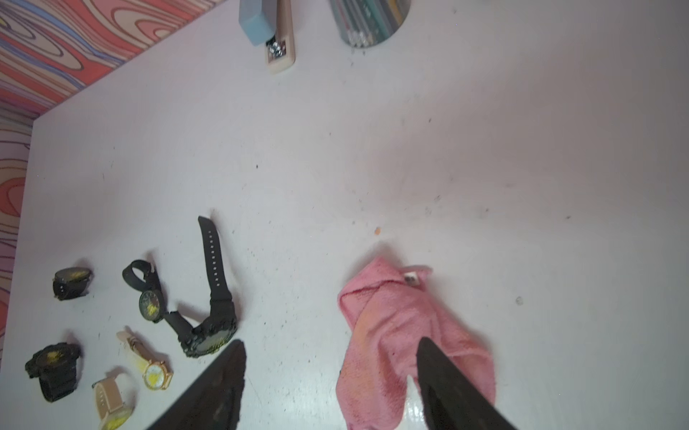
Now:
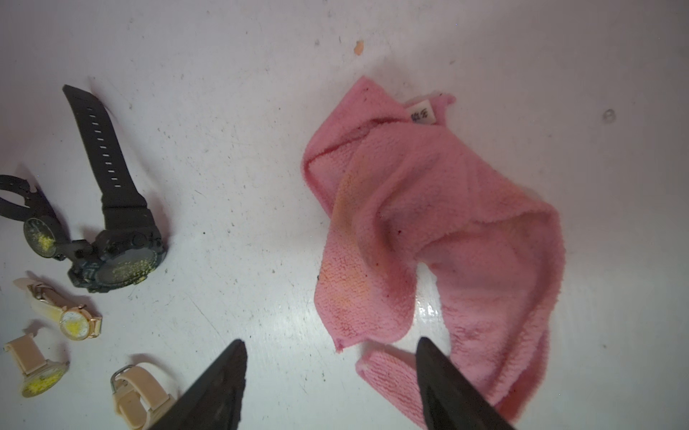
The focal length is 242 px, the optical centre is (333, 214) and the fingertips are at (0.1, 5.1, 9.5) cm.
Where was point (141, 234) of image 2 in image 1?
[227, 320]
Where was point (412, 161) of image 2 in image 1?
[404, 311]
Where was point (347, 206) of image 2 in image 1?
[364, 329]
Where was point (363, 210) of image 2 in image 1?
[373, 335]
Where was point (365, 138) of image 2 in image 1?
[377, 290]
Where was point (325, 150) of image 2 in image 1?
[353, 291]
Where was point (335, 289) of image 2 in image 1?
[351, 383]
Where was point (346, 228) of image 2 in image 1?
[361, 342]
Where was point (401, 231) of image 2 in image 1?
[396, 353]
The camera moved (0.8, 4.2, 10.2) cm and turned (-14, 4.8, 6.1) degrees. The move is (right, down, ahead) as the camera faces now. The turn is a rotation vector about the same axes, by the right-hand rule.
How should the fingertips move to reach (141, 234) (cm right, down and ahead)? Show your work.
In image 1: (227, 320)
Lens distortion: small
Corrected for the turn = (227, 320) rotated by (14, -4.8, -6.1) degrees = (220, 269)
Shift in x = 220 - 141 = 79 px
Pixels from centre = 220 - 333 = -113 px
Depth = (focal length * move right - pixels from centre * move ahead) / shift = (242 * 0.8 - (-113) * 10.2) / 79 = (193.6 - (-1152.6)) / 79 = 1346.2 / 79 = 17.0 cm
Right of the camera = (x - centre x) * depth / focal length = (141 - 333) * 17.0 / 242 = -13.5 cm
Down from the camera = (y - centre y) * depth / focal length = (234 - 214) * 17.0 / 242 = 1.4 cm
Offset = (right, down, depth) - fingertips = (-13.5, 1.4, 17.0) - (0.1, 5.1, 9.5) = (-13.6, -3.7, 7.5) cm
Between the fingers? no
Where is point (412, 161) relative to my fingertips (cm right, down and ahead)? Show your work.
In image 1: (404, 311)
Lens distortion: small, but non-square pixels can throw off triangulation
Depth by eye ~ 11.2 cm
Right of the camera ~ 3.7 cm
Down from the camera ~ -2.3 cm
Offset = (right, down, depth) - fingertips = (3.7, -2.3, 11.2) - (0.1, 5.1, 9.5) = (3.6, -7.4, 1.7) cm
Between the fingers? no
